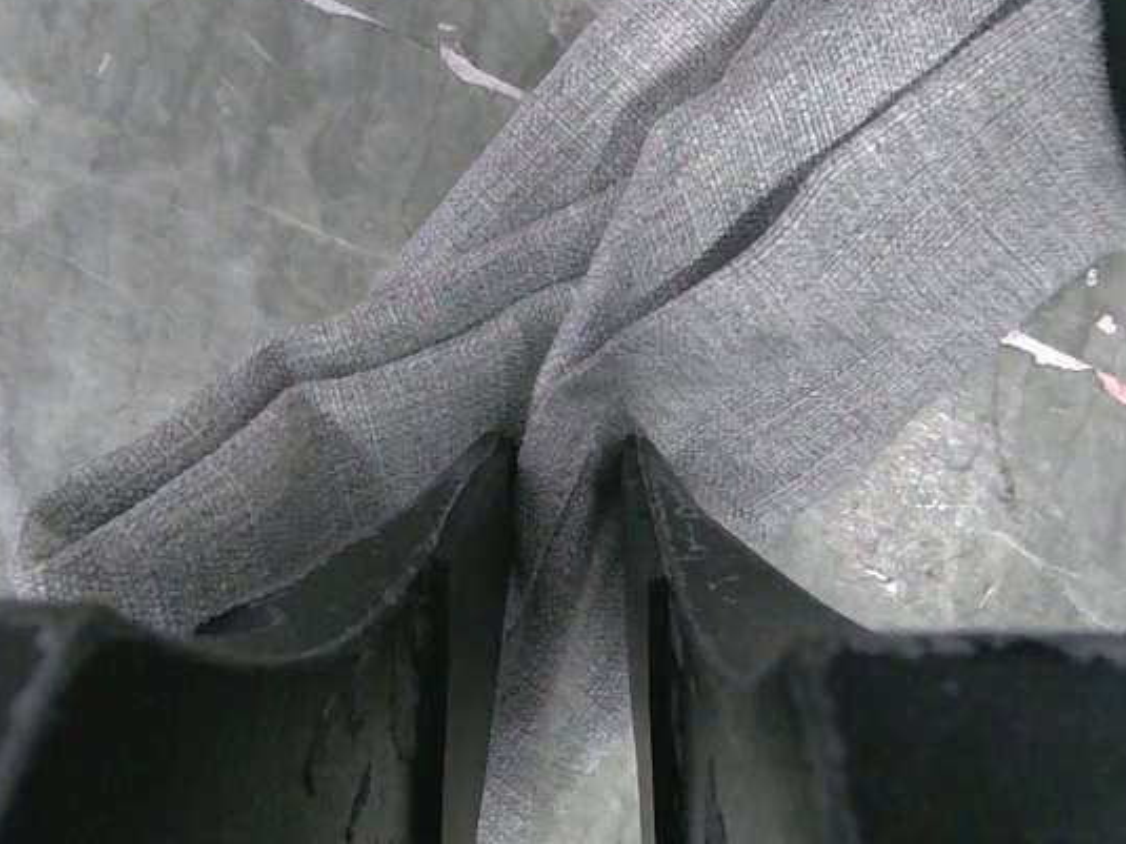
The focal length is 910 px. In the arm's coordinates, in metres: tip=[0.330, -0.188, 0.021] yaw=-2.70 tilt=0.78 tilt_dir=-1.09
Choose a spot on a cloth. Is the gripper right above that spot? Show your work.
Cloth: at (798, 182)
Where the gripper would land: (564, 451)
Error right in the image ≈ 0.034 m
Error up in the image ≈ 0.042 m
Image right, in the arm's axes = (cos(yaw), sin(yaw)) = (cos(-2.70), sin(-2.70)) = (-0.904, -0.427)
Image up, in the arm's axes = (-sin(yaw), cos(yaw)) = (0.427, -0.904)
Move = error right × image right + error up × image up = 0.034 × (-0.904, -0.427) + 0.042 × (0.427, -0.904) = (-0.013, -0.052) m
Goal = tip + move = (0.330, -0.188) + (-0.013, -0.052) = (0.317, -0.240) m
Distance to move = √((-0.013)² + (-0.052)²) = 0.054 m
Lined up (within 0.02 m)? 0.054 ≥ 0.02, so no
